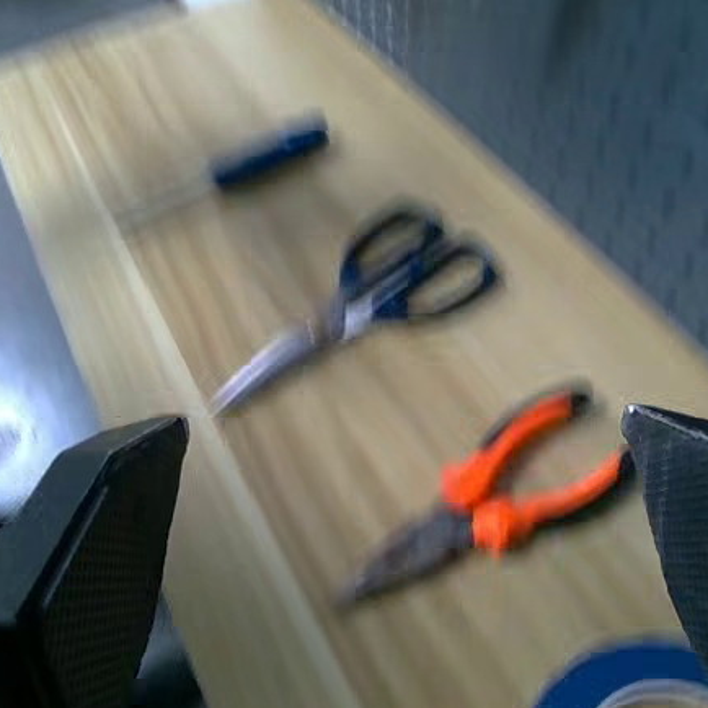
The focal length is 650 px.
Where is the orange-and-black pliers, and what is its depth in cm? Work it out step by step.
Position in the image: (473, 517)
Opposite edges: (449, 466), (498, 552)
Apparent size = √((498 - 449)² + (552 - 466)²) = 99 px
Real size ≈ 4.6 cm
Distance from the camera = focal length × real size / apparent size = 650 × 4.6 / 99 = 30.2 cm
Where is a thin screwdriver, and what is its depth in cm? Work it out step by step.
Position in the image: (234, 170)
Opposite edges: (118, 221), (327, 128)
Apparent size = √((327 - 118)² + (221 - 128)²) = 229 px
Real size ≈ 15.5 cm
Distance from the camera = focal length × real size / apparent size = 650 × 15.5 / 229 = 44.0 cm
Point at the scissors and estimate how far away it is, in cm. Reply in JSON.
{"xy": [408, 273], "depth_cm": 37.0}
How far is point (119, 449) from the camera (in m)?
0.080
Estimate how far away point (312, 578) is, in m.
0.277
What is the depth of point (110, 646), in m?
0.072
